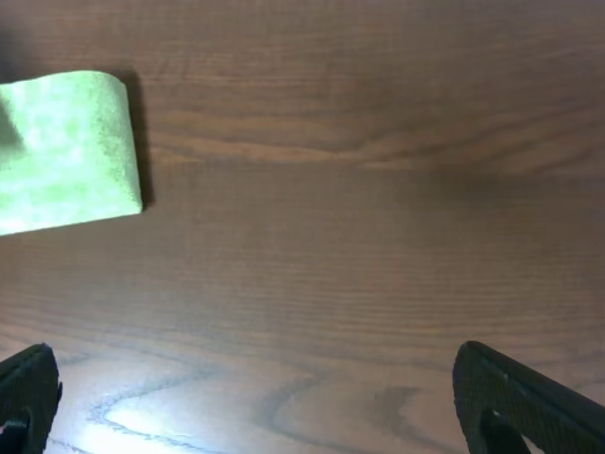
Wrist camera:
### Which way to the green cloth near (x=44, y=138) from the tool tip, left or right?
Left

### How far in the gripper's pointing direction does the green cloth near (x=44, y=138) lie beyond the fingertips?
Around 27.1 centimeters

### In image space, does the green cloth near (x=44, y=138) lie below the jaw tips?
No

